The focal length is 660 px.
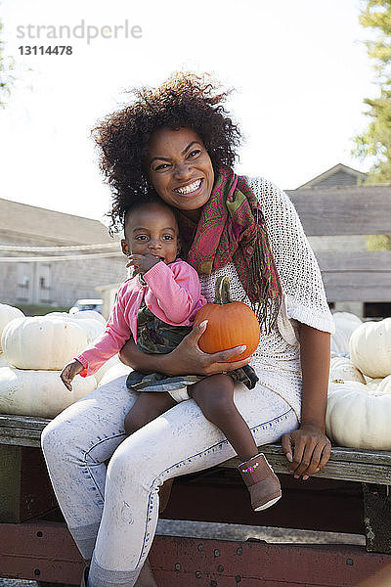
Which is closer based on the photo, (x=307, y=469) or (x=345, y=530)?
(x=307, y=469)

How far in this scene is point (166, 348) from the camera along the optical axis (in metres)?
2.24

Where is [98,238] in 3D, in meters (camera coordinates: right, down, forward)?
(-3.58, -2.03, 24.19)

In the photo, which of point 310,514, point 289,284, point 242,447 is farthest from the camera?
point 310,514

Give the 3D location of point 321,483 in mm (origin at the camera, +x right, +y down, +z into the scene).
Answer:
(536, 812, 2805)

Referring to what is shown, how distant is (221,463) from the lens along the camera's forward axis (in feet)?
6.93

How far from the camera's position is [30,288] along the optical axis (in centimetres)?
2100

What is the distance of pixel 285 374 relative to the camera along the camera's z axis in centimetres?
228

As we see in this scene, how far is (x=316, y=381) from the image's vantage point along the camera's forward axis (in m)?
2.20

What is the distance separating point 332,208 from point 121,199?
3.17 m

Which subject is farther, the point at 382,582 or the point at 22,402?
the point at 22,402

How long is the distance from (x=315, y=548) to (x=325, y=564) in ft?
0.19

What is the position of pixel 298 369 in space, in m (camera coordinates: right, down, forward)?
(0.36, 0.27, 2.32)

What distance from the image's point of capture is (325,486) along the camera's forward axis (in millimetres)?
2785

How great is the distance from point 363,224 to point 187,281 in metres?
3.47

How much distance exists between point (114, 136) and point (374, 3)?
9025mm

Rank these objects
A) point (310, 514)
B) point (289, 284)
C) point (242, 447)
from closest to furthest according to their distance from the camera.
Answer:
1. point (242, 447)
2. point (289, 284)
3. point (310, 514)

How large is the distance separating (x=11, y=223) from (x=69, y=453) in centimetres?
1848

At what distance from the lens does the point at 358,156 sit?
1330 centimetres

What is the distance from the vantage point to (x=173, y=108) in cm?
246

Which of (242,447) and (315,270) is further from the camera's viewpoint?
(315,270)

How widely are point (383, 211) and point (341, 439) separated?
3.52 meters

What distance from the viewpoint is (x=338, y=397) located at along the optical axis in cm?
233
